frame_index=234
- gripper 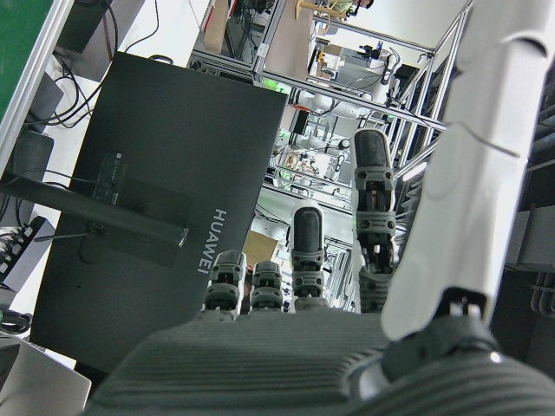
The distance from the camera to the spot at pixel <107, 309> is 0.661 meters.
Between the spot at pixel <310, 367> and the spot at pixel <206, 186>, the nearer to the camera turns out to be the spot at pixel <310, 367>.
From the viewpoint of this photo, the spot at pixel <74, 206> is 0.576 meters away.
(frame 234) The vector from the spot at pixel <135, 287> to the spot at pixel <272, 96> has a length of 0.382 meters.
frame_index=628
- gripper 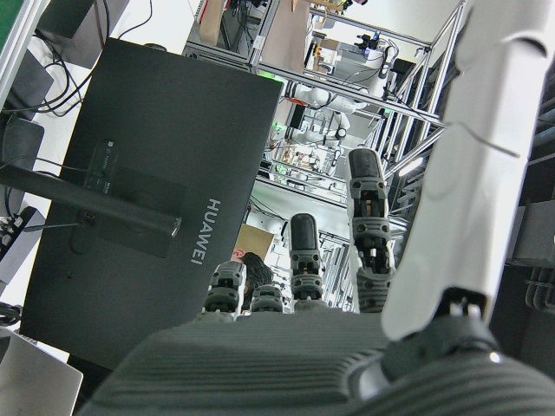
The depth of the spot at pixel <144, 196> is 0.645 meters.
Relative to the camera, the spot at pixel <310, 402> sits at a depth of 0.076 meters.
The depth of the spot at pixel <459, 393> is 0.066 meters.
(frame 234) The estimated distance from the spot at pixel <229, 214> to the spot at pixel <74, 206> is 0.226 meters.
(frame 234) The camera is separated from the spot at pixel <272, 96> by 0.653 meters.
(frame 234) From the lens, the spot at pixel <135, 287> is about 0.654 meters away.
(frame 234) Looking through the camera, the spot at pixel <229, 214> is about 0.646 meters away.
